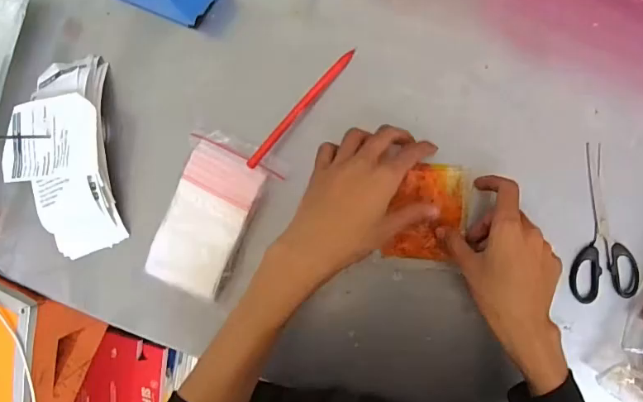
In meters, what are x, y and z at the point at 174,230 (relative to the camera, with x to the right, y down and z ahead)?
(-0.135, 0.024, 0.450)

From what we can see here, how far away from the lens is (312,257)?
343 millimetres

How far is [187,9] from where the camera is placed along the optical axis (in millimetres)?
437

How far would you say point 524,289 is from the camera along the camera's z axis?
1.127ft

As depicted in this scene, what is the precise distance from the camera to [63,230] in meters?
0.465

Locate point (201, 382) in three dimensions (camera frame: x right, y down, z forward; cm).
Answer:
(-8.8, 12.4, 33.4)

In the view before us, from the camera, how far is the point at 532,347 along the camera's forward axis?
13.09 inches

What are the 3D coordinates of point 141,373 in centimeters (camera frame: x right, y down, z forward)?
(-37.8, 33.5, 94.9)

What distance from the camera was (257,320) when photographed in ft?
1.100

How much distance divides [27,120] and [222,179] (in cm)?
22.7

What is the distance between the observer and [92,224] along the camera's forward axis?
0.457 meters

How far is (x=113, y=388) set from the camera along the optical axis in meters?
0.958

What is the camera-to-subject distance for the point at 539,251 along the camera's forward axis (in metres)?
0.360

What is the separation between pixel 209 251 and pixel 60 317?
25.2 cm
